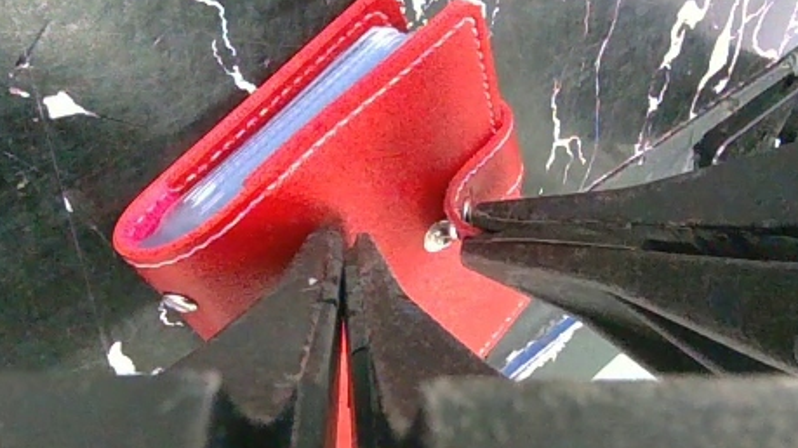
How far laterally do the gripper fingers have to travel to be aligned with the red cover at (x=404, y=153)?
13 mm right
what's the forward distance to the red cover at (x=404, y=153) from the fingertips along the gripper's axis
roughly 13 mm
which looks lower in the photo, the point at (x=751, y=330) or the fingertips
the point at (x=751, y=330)
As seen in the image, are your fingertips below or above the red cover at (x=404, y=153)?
below
